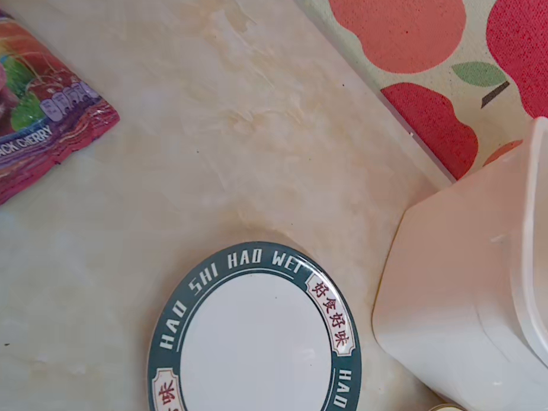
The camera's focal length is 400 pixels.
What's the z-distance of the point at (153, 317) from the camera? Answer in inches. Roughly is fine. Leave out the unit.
11
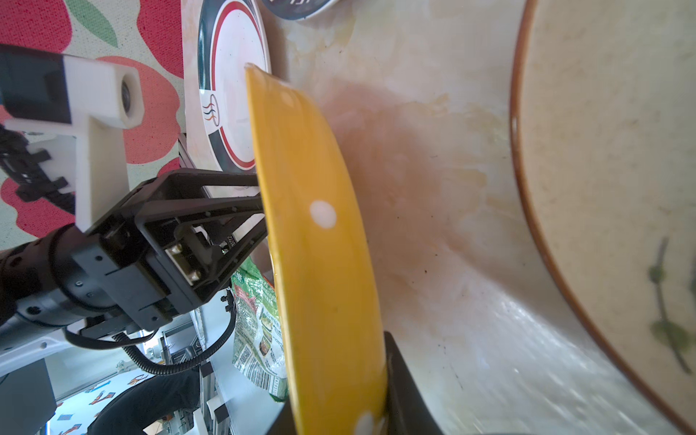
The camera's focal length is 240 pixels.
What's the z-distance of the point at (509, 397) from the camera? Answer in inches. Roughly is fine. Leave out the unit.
4
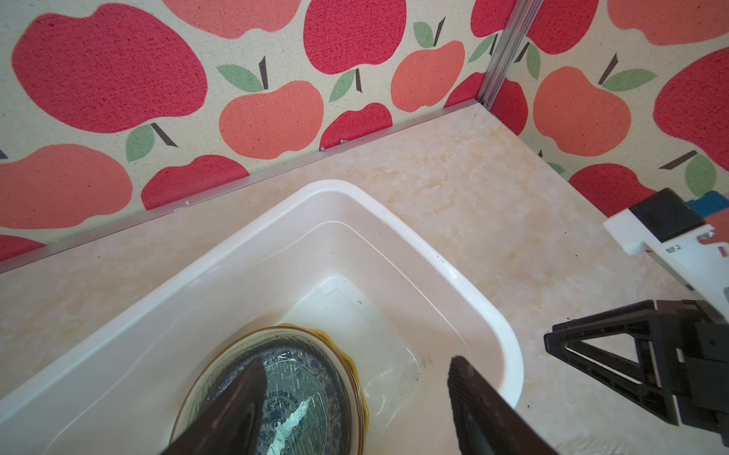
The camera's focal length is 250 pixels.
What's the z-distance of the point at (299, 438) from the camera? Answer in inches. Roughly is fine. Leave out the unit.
10
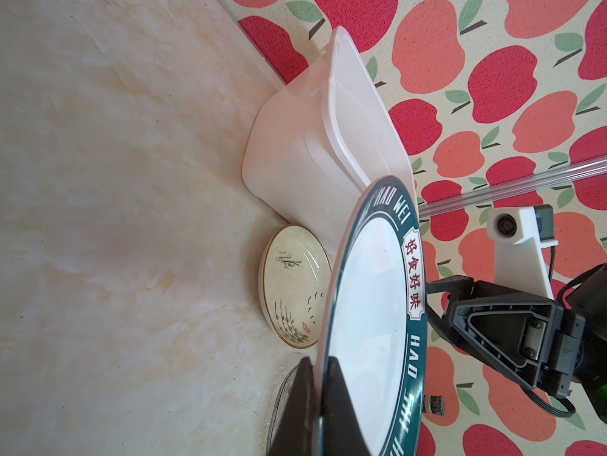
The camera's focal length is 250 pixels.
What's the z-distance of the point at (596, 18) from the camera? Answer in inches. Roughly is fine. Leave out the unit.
17
